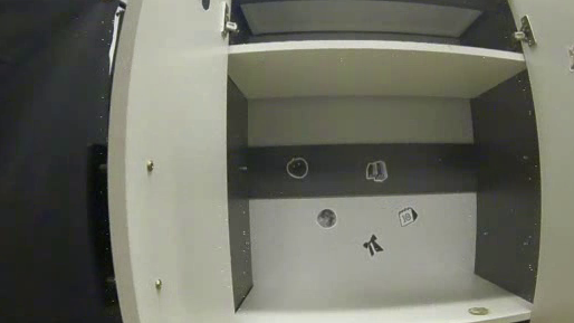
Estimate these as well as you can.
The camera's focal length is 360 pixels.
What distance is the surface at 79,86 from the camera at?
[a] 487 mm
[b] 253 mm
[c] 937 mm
[c] 937 mm
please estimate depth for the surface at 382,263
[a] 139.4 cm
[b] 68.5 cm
[b] 68.5 cm
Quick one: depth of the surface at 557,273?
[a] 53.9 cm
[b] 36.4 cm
[b] 36.4 cm
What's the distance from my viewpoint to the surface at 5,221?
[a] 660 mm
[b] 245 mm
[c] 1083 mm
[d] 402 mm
[a] 660 mm
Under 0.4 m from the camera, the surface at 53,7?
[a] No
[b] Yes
[a] No
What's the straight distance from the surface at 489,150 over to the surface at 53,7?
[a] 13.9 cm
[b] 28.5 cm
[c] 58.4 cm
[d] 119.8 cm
[d] 119.8 cm
